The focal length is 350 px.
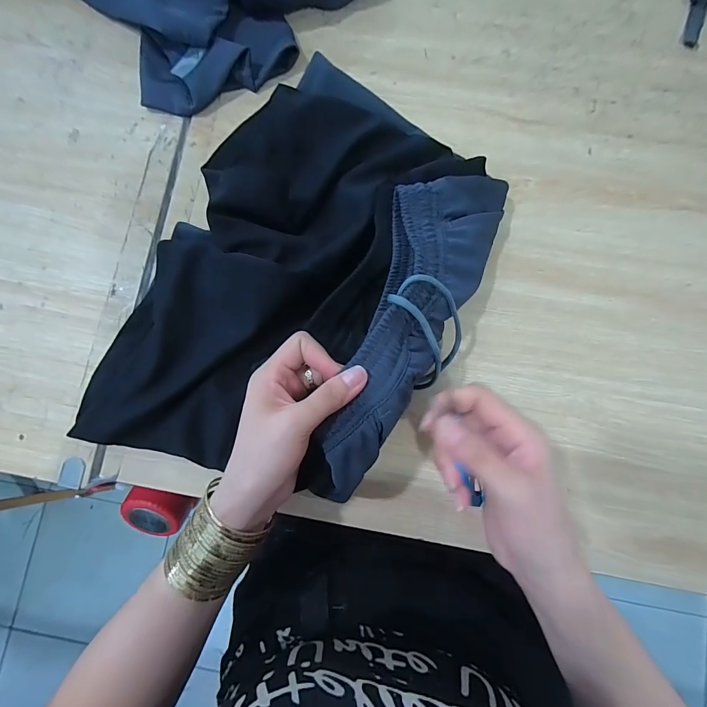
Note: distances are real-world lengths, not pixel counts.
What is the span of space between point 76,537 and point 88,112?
1253mm

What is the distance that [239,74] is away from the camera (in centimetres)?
37.1

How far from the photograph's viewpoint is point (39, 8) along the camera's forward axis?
0.397 m

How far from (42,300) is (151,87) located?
0.251 m

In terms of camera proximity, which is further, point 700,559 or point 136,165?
point 136,165

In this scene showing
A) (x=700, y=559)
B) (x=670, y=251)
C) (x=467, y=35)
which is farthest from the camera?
(x=467, y=35)

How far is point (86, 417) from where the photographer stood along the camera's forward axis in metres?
0.321

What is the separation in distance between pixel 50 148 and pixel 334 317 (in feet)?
1.211

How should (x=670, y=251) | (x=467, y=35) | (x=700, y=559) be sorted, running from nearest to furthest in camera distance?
(x=700, y=559)
(x=670, y=251)
(x=467, y=35)

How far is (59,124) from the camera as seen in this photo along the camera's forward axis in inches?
15.21

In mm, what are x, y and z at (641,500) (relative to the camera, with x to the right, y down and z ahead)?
(265, 136, 326)

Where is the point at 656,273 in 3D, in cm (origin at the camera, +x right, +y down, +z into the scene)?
(29.9, -7.9, 34.9)

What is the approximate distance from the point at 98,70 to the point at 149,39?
0.070m

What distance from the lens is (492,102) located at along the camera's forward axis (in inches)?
14.91

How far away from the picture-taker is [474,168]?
1.012 feet

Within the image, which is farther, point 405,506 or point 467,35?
point 467,35

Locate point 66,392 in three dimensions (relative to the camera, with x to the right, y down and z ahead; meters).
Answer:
(-0.284, 0.038, 0.350)

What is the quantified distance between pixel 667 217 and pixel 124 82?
586mm

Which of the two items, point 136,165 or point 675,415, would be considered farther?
point 136,165

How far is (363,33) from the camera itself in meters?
0.391

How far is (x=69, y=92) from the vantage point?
15.37 inches

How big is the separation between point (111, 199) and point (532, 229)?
1.432 feet

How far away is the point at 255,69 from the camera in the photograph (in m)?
0.373
